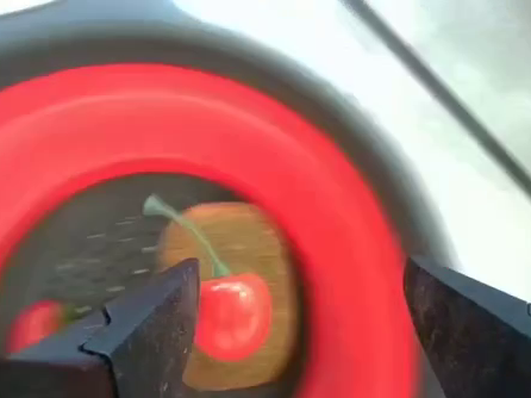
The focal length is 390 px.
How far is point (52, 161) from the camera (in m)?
0.15
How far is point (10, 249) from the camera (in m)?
0.16
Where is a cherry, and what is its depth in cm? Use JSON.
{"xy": [230, 312], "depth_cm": 13.2}
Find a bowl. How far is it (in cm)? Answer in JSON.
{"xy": [360, 297], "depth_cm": 15.2}
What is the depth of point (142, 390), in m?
0.07
